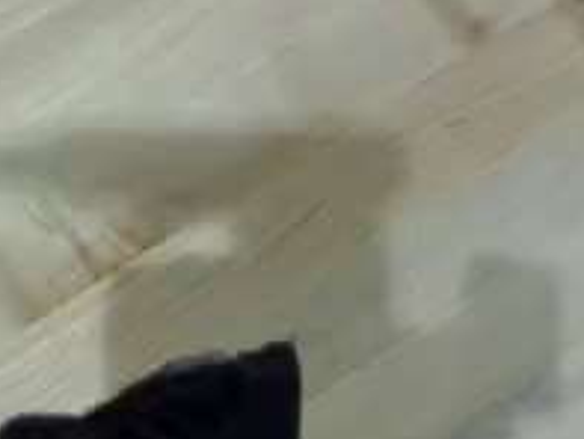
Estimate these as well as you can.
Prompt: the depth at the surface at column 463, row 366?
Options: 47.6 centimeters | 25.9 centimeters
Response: 47.6 centimeters

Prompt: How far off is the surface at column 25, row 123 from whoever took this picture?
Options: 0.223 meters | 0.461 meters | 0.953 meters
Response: 0.461 meters

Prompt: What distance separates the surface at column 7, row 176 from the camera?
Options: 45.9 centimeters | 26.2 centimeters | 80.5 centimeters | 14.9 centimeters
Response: 45.9 centimeters

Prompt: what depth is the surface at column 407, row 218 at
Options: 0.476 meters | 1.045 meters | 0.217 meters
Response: 0.476 meters

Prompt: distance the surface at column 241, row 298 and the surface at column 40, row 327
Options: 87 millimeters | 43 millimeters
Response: 87 millimeters

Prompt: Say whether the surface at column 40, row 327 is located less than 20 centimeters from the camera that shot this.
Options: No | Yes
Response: No

